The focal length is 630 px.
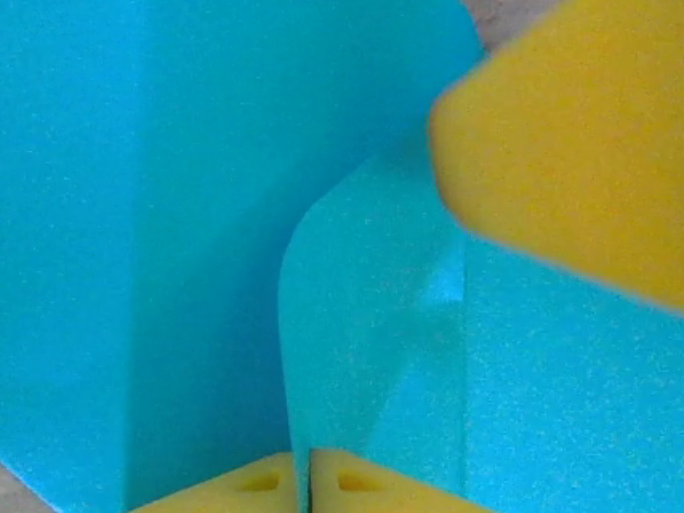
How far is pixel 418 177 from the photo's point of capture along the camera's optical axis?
0.328ft

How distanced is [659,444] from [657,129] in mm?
90

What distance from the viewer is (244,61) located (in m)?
0.089

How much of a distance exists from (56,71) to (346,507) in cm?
6.5

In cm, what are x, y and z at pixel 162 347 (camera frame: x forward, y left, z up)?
(8.4, 2.5, -1.2)

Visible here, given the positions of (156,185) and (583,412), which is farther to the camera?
(583,412)

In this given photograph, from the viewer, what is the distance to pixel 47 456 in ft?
0.258

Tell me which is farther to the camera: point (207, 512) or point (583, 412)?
point (583, 412)

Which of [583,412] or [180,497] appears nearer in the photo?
[180,497]

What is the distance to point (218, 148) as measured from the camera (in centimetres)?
8.7

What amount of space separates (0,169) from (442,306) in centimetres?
6.7

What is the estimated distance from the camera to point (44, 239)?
7.8 cm

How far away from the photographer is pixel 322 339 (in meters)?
0.094

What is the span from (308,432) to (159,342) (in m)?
0.026

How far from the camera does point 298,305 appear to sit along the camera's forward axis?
92 millimetres

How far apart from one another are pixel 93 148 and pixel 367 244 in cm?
4.2

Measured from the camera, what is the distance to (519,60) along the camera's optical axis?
2.44 inches

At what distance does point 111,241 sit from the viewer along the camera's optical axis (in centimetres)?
8.1

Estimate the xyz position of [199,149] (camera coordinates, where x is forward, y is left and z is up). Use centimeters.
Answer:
(8.6, 2.0, 1.5)

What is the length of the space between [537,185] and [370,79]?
0.042 meters

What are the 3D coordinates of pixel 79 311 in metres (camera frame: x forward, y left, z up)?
(0.080, 0.034, -0.007)
